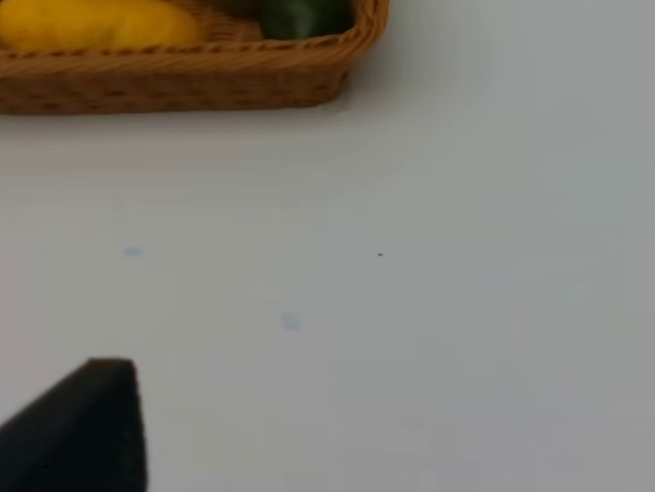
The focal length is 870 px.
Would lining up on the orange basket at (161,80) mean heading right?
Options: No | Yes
No
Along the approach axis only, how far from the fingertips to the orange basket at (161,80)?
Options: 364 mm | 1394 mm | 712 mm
364 mm
